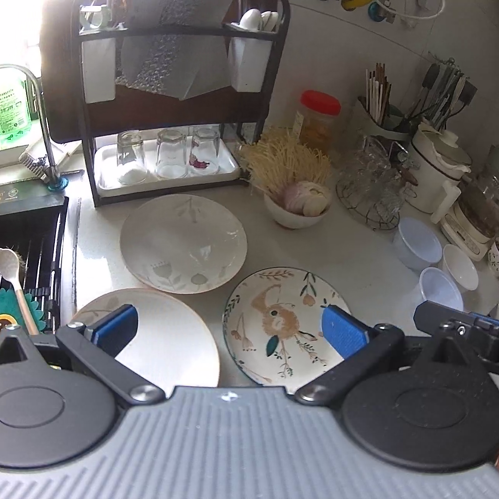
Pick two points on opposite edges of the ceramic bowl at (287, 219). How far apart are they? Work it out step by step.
Real span ~ 8.5 cm
Opposite edges: (267, 209), (318, 221)
Span in pixels = sqrt((318 - 267)**2 + (221 - 209)**2) = 52 px
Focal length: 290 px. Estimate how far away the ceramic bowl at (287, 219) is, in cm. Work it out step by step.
Depth = focal length * real span / span in pixels = 290 * 8.5 / 52 = 47.4 cm
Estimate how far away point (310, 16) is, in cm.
43.6
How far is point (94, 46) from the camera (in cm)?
26.4
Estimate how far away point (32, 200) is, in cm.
44.3
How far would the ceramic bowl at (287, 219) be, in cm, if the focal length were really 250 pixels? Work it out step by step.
Depth = focal length * real span / span in pixels = 250 * 8.5 / 52 = 40.9 cm
